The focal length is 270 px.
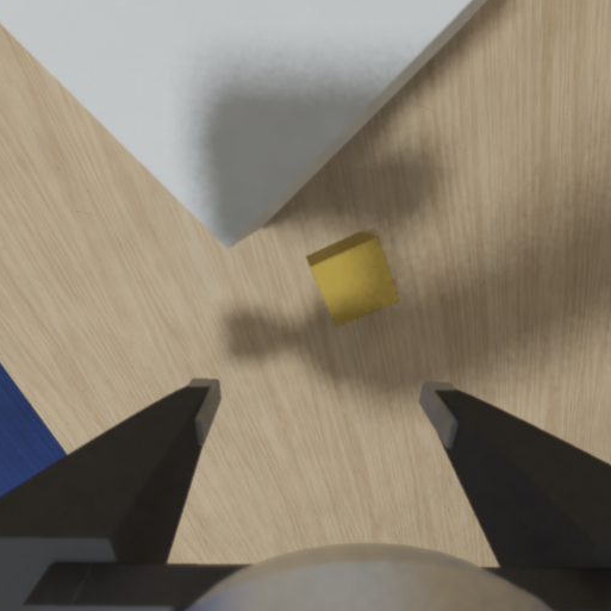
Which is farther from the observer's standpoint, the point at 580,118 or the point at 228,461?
the point at 228,461

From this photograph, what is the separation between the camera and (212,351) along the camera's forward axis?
15.9cm

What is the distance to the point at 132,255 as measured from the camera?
0.454 feet

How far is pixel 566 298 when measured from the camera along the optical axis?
162 mm

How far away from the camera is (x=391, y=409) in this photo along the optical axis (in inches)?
7.08

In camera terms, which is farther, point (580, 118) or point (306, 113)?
point (580, 118)

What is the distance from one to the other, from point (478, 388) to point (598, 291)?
8.4 centimetres

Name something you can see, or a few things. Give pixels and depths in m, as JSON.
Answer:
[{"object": "block", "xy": [235, 67], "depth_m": 0.052}, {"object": "cube", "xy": [354, 278], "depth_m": 0.118}]

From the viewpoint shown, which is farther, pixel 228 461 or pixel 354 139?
pixel 228 461

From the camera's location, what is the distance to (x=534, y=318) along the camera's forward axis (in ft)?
0.540

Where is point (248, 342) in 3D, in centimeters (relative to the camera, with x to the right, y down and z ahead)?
(-3.4, 2.2, 15.8)

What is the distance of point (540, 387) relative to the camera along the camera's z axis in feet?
0.594

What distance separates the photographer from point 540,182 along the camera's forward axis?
140mm

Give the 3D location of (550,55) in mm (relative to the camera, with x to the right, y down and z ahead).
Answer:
(105, -108, 123)

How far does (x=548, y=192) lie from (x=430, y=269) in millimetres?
66

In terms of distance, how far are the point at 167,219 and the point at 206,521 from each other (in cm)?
21.7

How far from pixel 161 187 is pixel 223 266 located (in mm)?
46

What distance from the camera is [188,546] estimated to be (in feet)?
0.694
